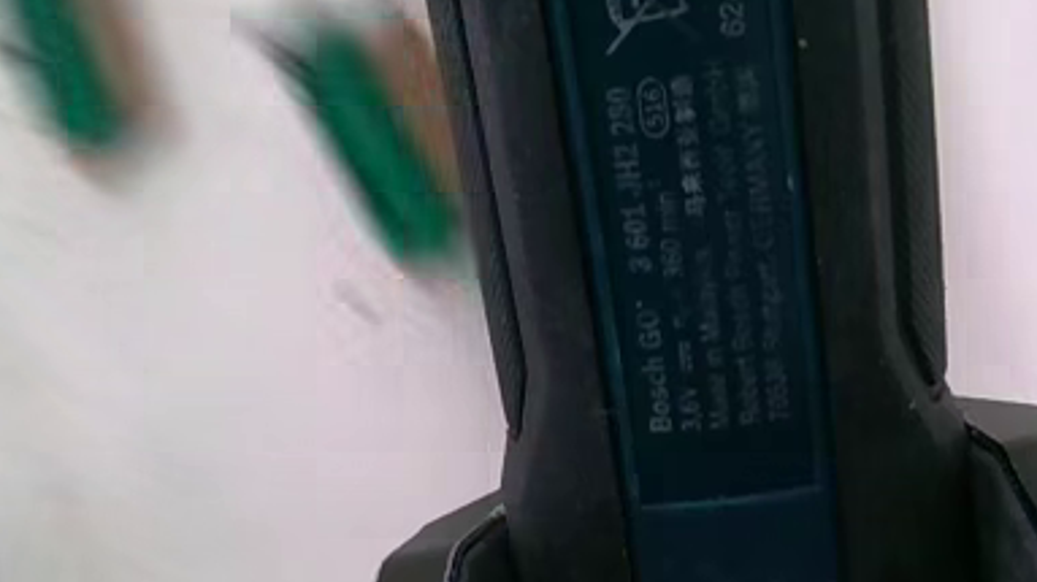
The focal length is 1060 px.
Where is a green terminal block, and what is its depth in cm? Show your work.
Position in the image: (323, 55)
Edge pixels: (305, 19), (445, 254)
Apparent size = √((445 - 305)² + (254 - 19)²) = 274 px
True size ≈ 4.5 cm
Depth = focal length · true size / apparent size = 1060 · 4.5 / 274 = 17.4 cm
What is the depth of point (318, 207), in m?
0.187
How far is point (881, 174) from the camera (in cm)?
7.0
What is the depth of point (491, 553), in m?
0.084
